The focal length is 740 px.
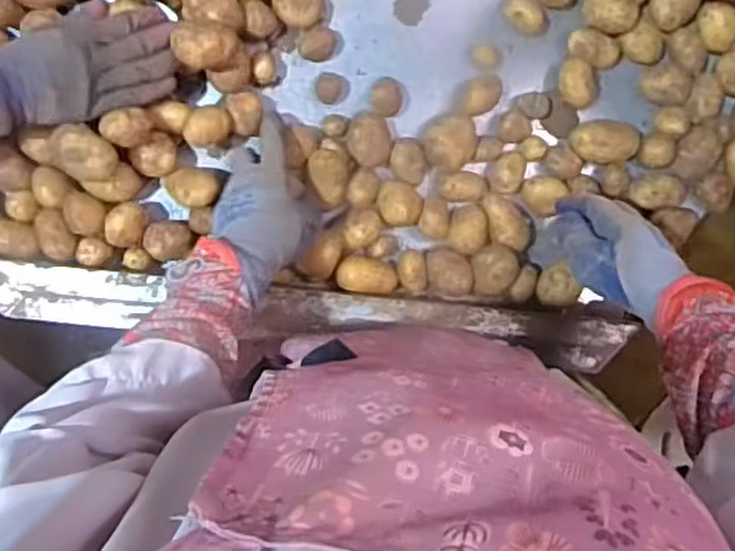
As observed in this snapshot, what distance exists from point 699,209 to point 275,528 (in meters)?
0.634

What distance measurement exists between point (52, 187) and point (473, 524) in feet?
1.778

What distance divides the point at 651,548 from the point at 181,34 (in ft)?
1.707

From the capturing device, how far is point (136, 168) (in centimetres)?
65.9

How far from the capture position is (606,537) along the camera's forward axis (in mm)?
272

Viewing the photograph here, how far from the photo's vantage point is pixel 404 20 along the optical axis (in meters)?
0.713

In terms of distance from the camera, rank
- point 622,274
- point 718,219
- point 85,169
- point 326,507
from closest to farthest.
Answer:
point 326,507
point 622,274
point 85,169
point 718,219

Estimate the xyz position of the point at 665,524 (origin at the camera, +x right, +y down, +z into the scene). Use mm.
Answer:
(120, 101, 300)

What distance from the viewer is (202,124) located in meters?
0.657

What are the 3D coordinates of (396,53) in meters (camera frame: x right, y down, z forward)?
(0.028, -0.214, 0.717)

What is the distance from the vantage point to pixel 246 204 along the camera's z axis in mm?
611

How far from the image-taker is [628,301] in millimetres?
565

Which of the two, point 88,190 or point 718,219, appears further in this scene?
point 718,219

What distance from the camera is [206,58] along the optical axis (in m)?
0.621

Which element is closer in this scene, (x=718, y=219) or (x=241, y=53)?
(x=241, y=53)

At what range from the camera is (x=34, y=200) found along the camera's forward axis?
66.9cm

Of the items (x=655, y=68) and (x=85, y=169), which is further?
(x=655, y=68)

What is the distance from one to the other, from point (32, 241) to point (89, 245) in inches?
2.24

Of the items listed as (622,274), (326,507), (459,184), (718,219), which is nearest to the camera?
(326,507)

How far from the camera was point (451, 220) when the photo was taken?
71.8cm

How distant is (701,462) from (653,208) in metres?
0.323

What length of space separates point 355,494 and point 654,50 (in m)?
0.611

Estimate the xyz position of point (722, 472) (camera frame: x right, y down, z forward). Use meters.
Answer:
(0.216, 0.120, 0.452)
